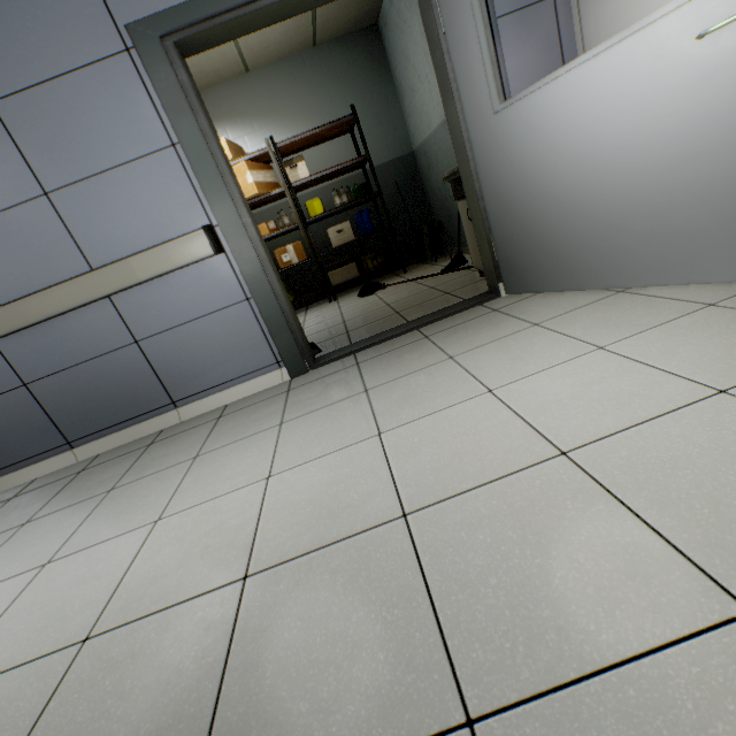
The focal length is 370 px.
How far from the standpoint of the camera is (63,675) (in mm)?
988

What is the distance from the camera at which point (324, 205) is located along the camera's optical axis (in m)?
5.83

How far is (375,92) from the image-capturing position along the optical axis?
5445mm

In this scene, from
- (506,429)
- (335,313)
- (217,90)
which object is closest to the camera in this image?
(506,429)

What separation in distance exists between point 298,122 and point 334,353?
4.45 metres

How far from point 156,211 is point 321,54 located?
4584 millimetres

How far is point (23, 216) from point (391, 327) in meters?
2.49

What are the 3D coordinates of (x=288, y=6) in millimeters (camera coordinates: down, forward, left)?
(-2081, 2117, 460)

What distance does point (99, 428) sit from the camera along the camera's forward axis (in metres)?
2.67

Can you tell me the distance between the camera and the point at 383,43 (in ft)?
17.3

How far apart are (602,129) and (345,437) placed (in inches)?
73.3

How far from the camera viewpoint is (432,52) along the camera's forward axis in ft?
7.66

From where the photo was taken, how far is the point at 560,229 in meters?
2.09

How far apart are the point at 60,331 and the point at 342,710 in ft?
9.18

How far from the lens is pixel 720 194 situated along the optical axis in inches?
59.2

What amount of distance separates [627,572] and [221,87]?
6.76m

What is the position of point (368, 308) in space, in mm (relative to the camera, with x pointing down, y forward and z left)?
(-659, 4098, -6)

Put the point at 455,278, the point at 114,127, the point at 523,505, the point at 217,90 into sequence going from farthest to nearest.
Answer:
1. the point at 217,90
2. the point at 455,278
3. the point at 114,127
4. the point at 523,505

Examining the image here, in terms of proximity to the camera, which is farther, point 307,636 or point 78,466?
point 78,466

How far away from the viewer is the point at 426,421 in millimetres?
1513

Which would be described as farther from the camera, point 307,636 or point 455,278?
point 455,278

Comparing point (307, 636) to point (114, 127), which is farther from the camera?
point (114, 127)

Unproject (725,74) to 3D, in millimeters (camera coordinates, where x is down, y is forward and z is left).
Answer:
(-1076, 1348, -1308)
